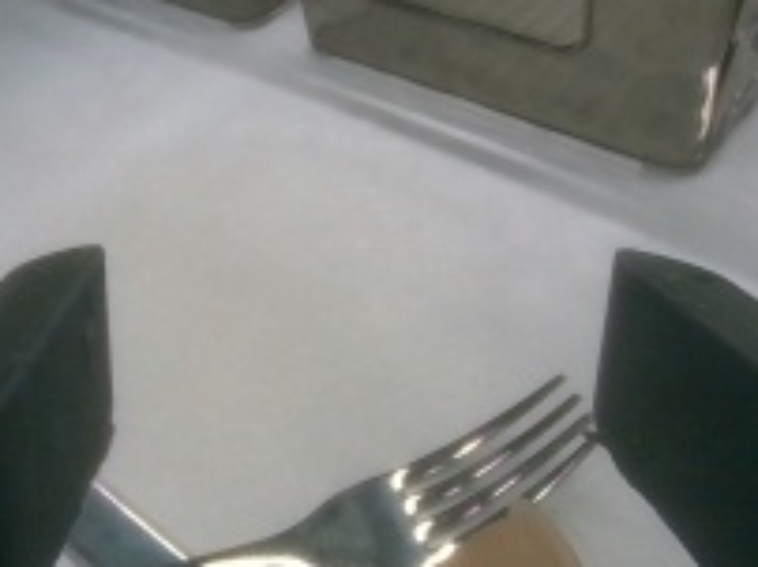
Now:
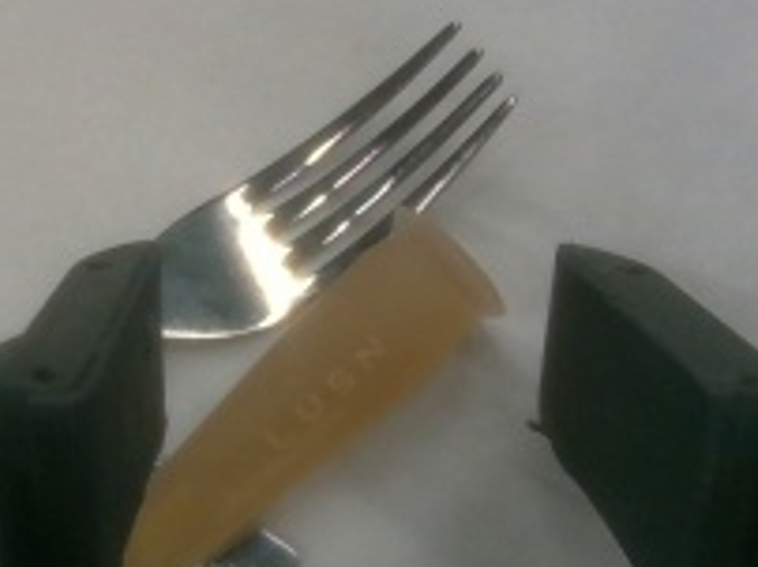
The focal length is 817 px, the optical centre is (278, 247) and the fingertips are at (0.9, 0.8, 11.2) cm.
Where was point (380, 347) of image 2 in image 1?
out of view
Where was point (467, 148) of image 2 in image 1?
[567, 464]
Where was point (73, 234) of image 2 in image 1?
[266, 487]
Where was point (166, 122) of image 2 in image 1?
[349, 416]
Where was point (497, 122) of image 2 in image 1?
[590, 444]
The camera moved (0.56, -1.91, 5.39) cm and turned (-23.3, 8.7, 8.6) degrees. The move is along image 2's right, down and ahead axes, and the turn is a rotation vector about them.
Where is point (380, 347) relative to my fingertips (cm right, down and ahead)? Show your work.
In image 1: out of view, so can't triangulate
Depth ≈ 10.8 cm
Right of the camera = (x - centre x) × depth / focal length = (380 - 278) × 10.8 / 817 = 1.3 cm
Down from the camera = (y - centre y) × depth / focal length = (347 - 247) × 10.8 / 817 = 1.3 cm
Offset = (right, down, depth) - fingertips = (1.3, 1.3, 10.8) - (0.9, 0.8, 11.2) = (0.4, 0.5, -0.4) cm
Would the fingertips close on that exact spot? yes
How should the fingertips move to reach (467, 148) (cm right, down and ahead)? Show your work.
In image 1: (567, 464)
Lens distortion: small
Corrected for the turn = (567, 464) rotated by (23.3, -8.7, -8.6) degrees = (433, 91)
Disparity in y = 91 - 148 = -57 px
Pixels from centre = 91 - 247 = -156 px
Depth = (focal length × move down - pixels from centre × move ahead) / disparity = (817 × (-1.91) - (-156) × 5.39) / (-57) = (-1560.47 - (-840.84)) / (-57) = -719.63 / (-57) = 12.6 cm
Right of the camera = (x - centre x) × depth / focal length = (467 - 278) × 12.6 / 817 = 2.9 cm
Down from the camera = (y - centre y) × depth / focal length = (148 - 247) × 12.6 / 817 = -1.5 cm
Offset = (right, down, depth) - fingertips = (2.9, -1.5, 12.6) - (0.9, 0.8, 11.2) = (2.0, -2.3, 1.4) cm
Would the fingertips close on that exact spot? no
